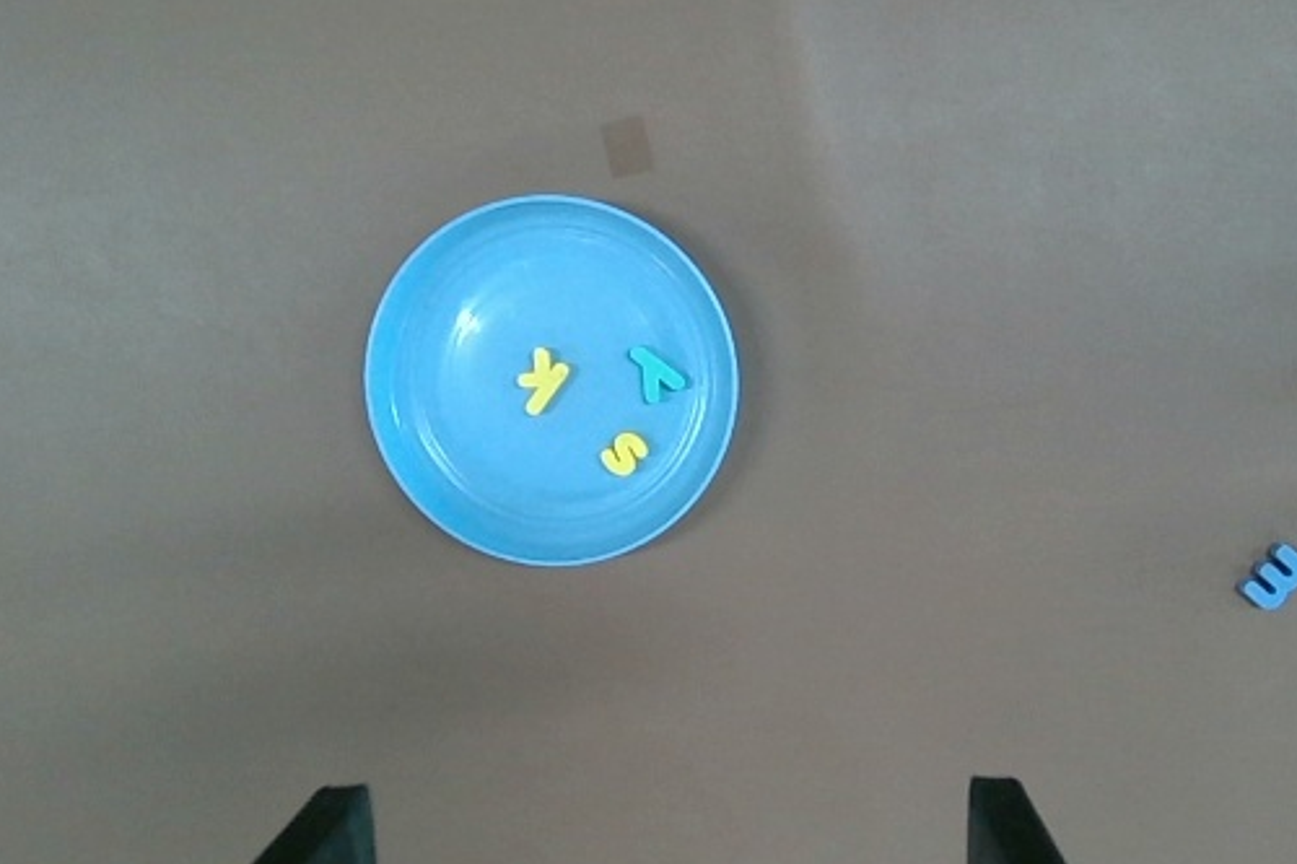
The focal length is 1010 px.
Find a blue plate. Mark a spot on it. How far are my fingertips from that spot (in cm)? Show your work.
Where the fingertips would meet: at (676, 801), depth: about 16.4 cm
Blue plate: at (566, 278), depth: about 54.4 cm
Ahead = object depth - fingertip depth = 54.4 - 16.4 = 38.0 cm
Right of the fingertips: about -8.3 cm
Down from the fingertips: about -13.9 cm
Straight-line distance = sqrt(ahead^2 + right^2 + down^2) = sqrt(38.0^2 + (-8.3)^2 + (-13.9)^2) = 41.3 cm
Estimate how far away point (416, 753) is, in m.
0.583
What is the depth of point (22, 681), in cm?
57.3
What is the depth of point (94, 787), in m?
0.582
